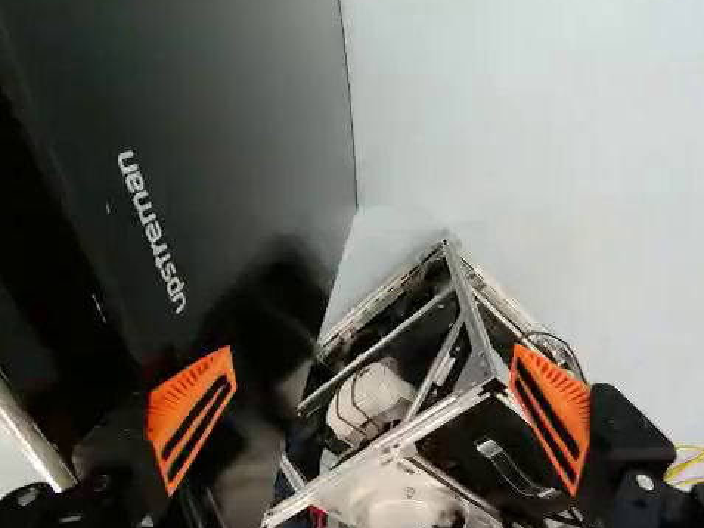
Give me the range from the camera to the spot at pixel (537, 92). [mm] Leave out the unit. 729
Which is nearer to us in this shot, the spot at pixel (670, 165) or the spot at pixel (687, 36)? spot at pixel (687, 36)
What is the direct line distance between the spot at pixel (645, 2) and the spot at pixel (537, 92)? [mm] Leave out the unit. 230
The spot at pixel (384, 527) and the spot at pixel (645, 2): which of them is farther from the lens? spot at pixel (645, 2)
